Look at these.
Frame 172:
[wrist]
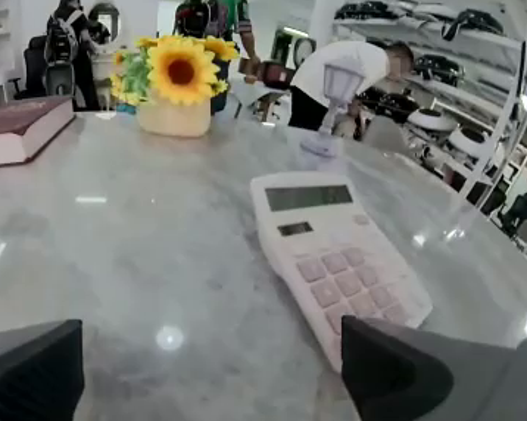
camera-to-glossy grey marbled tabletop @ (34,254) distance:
10.2 cm
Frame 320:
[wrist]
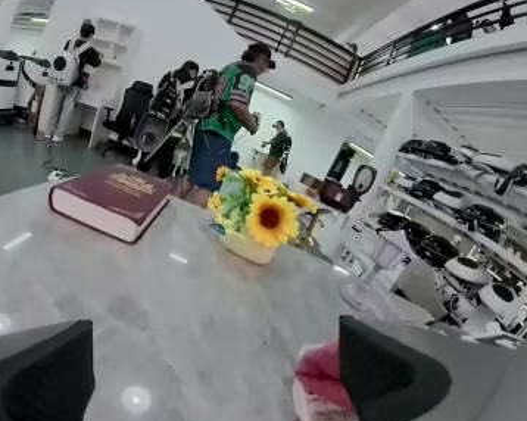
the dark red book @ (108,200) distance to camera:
28.1 cm
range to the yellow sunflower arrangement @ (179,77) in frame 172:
26.6 cm
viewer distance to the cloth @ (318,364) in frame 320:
19.0 cm
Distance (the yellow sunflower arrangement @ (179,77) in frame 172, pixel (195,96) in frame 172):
3.8 cm
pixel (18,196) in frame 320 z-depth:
22.3 cm
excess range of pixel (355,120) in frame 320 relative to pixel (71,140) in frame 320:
283.0 cm
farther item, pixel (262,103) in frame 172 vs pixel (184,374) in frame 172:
Pixel (262,103) in frame 172
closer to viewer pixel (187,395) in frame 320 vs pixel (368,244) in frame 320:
Pixel (187,395) in frame 320
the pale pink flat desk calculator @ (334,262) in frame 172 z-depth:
15.3 cm
